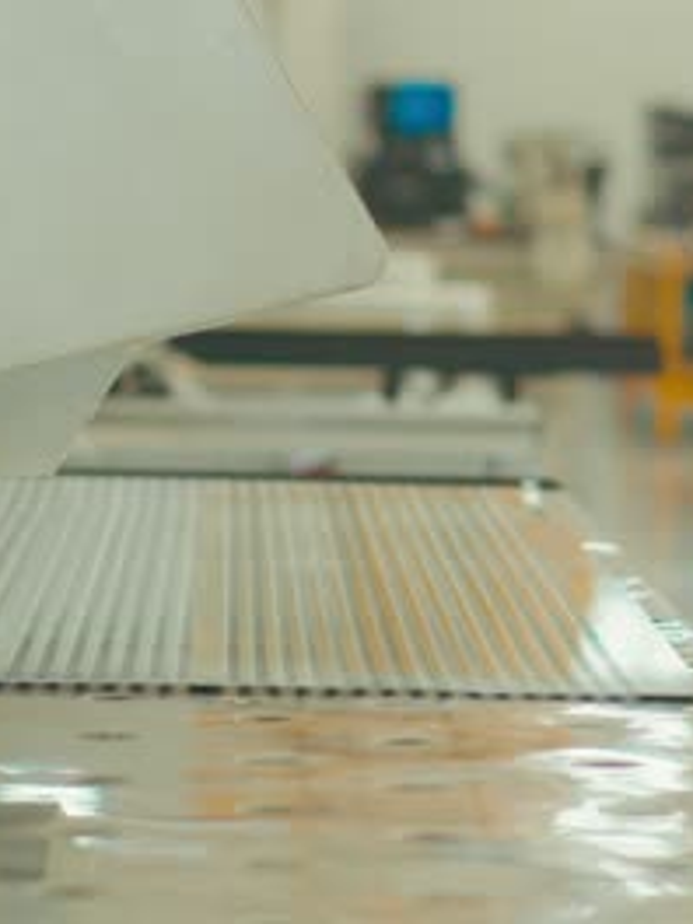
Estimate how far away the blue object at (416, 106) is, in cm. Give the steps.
Opposite edges: (378, 108), (455, 108)
Physical span ≈ 19.5 cm
Span in the image = 455 − 378 = 77 px
Focal length ≈ 5010 px
Depth = focal length × physical span ÷ span in the image = 5010 × 19.5 ÷ 77 = 1268.8 cm
